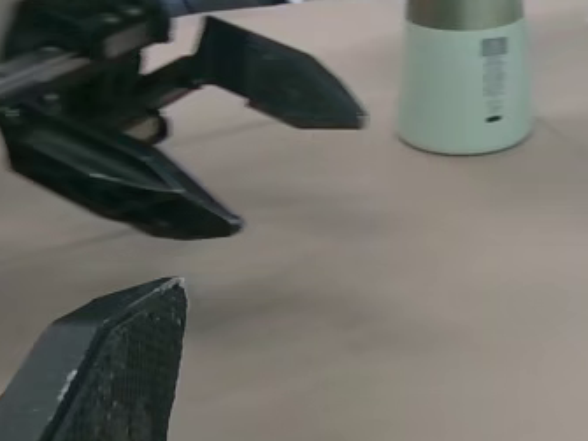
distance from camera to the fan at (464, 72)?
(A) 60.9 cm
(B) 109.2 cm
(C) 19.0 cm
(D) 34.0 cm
D

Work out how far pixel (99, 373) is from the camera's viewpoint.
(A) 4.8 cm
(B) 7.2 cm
B

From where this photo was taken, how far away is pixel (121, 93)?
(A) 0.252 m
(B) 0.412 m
A

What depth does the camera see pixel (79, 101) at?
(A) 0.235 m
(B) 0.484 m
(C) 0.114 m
A

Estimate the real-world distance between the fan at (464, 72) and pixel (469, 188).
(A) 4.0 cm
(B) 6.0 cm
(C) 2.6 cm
B

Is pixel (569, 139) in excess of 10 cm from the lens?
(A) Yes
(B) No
A

